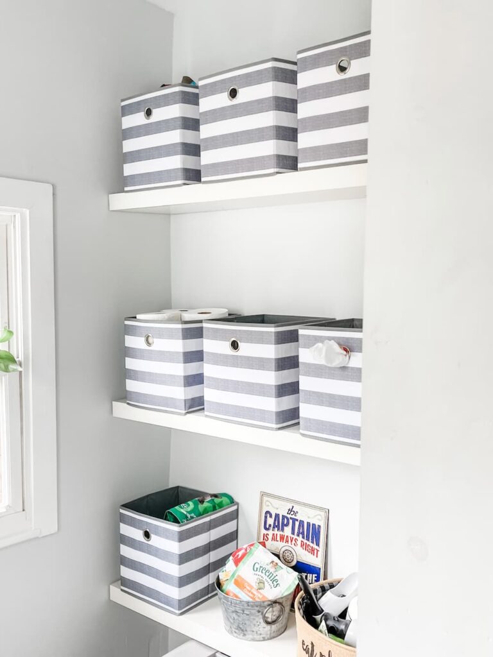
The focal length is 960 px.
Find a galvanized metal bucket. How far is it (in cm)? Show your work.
Location: (254, 616)
Edge pixels: (223, 613), (287, 620)
Apparent span = sqrt((287 - 223)**2 + (620 - 613)**2) = 64 px
True span ~ 16.3 cm
Depth = focal length * true span / apparent span = 960 * 16.3 / 64 = 244.5 cm
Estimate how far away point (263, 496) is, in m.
2.66
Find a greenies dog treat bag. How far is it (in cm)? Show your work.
Location: (260, 577)
Edge pixels: (219, 578), (296, 573)
Apparent span = sqrt((296 - 219)**2 + (578 - 573)**2) = 77 px
True span ~ 19.5 cm
Depth = focal length * true span / apparent span = 960 * 19.5 / 77 = 243.1 cm
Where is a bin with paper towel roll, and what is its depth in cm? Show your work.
Location: (332, 381)
Edge pixels: (332, 441), (333, 321)
Apparent span = sqrt((333 - 332)**2 + (441 - 321)**2) = 120 px
True span ~ 27.6 cm
Depth = focal length * true span / apparent span = 960 * 27.6 / 120 = 220.8 cm
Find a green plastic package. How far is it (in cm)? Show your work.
Location: (198, 507)
Edge pixels: (164, 518), (232, 497)
Apparent span = sqrt((232 - 164)**2 + (518 - 497)**2) = 71 px
True span ~ 19.7 cm
Depth = focal length * true span / apparent span = 960 * 19.7 / 71 = 266.4 cm
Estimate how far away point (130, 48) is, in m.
2.70
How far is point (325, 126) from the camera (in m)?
2.17
